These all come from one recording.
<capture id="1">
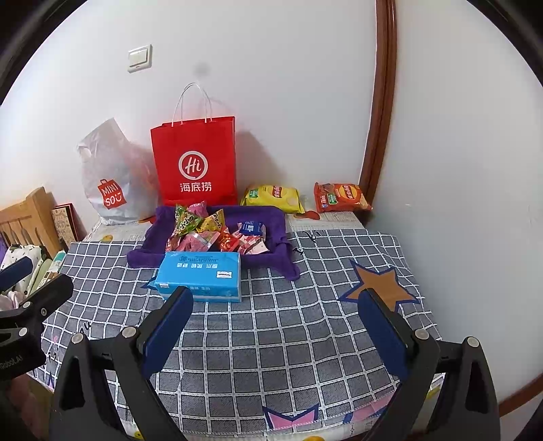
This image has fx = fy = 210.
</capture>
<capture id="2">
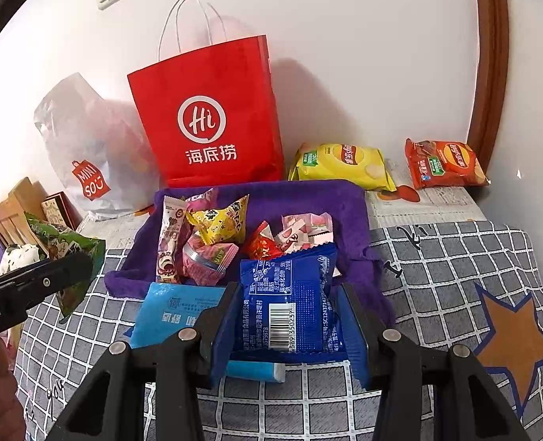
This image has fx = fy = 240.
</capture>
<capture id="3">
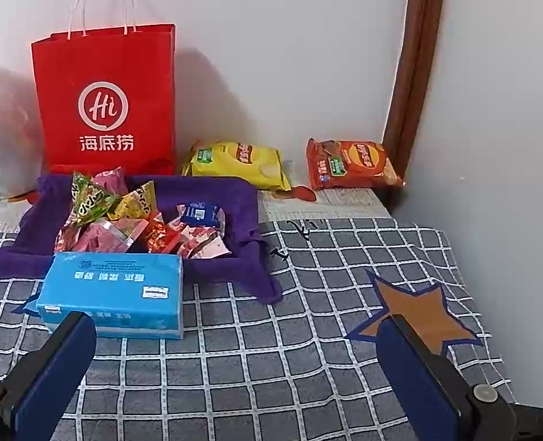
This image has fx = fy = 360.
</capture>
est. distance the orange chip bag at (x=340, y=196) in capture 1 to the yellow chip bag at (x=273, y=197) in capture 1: 0.228 m
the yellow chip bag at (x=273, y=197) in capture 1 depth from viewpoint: 0.626 m
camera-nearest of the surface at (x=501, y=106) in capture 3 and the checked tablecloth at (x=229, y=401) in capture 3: the checked tablecloth at (x=229, y=401) in capture 3
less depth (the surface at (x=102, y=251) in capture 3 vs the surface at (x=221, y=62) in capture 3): the surface at (x=102, y=251) in capture 3
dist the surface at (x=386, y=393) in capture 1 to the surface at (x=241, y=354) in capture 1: 0.242 m
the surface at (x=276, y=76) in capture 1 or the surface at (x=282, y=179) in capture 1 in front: the surface at (x=276, y=76) in capture 1
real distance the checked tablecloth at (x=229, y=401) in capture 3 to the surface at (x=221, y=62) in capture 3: 0.563 m
